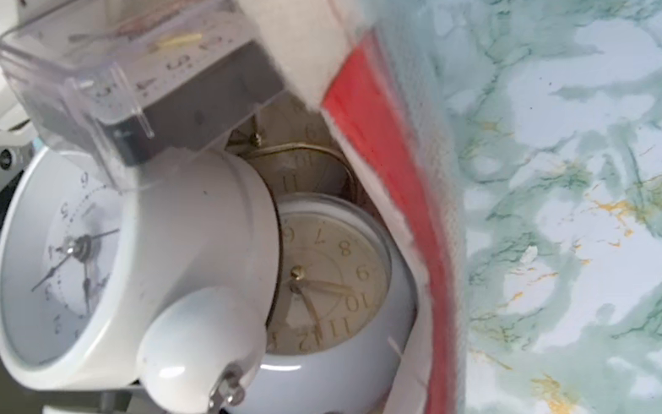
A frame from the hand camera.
1. depth check: the surface at [529, 41] beyond the surface at [73, 95]?
Yes
2. Quick one: how much further out is the surface at [577, 351] than the surface at [30, 195]?
0.129 m
3. Please tell me whether the surface at [335, 255] or the surface at [97, 305] is farther from the camera.
The surface at [335, 255]
4. The surface at [529, 41] to the surface at [335, 255], how far?
0.178 m
